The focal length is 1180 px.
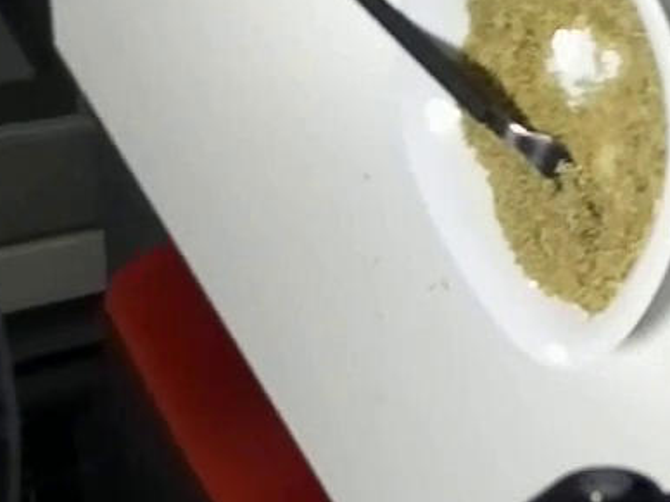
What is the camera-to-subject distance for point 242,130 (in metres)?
0.953

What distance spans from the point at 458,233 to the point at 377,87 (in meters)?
0.153

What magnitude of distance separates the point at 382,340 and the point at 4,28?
16.371ft

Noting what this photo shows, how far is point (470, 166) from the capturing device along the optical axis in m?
0.591

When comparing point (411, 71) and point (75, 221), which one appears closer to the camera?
point (411, 71)

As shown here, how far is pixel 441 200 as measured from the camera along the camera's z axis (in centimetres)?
60.0

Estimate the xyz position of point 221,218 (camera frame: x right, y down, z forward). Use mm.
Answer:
(-90, -28, 1052)

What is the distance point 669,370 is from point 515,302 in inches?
3.40

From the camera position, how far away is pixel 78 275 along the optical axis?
17.411 feet

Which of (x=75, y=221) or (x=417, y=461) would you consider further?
(x=75, y=221)

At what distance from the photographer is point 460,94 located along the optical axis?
55.7 cm

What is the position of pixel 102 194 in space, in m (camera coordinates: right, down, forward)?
(-0.916, -0.233, 5.193)

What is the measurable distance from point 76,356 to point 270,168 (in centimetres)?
528.9

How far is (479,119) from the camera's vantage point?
55.4cm

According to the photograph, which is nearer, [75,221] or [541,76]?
[541,76]

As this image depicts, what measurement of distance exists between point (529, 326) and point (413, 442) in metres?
0.255

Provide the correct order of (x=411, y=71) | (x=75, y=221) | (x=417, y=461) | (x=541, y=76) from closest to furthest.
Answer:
(x=541, y=76)
(x=411, y=71)
(x=417, y=461)
(x=75, y=221)

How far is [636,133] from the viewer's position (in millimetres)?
461

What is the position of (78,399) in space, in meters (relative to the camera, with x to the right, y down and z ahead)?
(-1.230, 0.745, 6.305)

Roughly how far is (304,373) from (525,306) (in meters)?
0.416

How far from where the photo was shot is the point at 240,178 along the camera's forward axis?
979mm

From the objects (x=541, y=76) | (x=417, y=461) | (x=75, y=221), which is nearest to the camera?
(x=541, y=76)

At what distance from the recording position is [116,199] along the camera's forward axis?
199.33 inches
